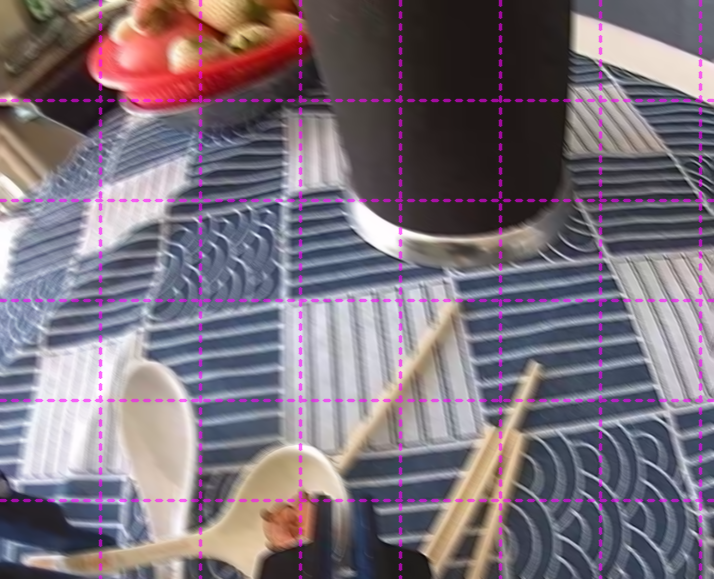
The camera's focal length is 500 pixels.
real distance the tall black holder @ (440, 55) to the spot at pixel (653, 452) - 153 mm.
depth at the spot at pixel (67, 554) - 137 mm.
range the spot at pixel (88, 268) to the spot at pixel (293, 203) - 133 mm.
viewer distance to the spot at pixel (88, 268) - 277 mm.
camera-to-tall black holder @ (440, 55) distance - 149 mm.
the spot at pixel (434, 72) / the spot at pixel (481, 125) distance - 27 mm.
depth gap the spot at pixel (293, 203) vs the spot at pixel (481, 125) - 94 mm.
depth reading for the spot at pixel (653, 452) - 151 mm.
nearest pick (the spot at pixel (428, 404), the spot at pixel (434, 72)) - The spot at pixel (434, 72).
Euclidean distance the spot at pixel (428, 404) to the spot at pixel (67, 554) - 145 mm.
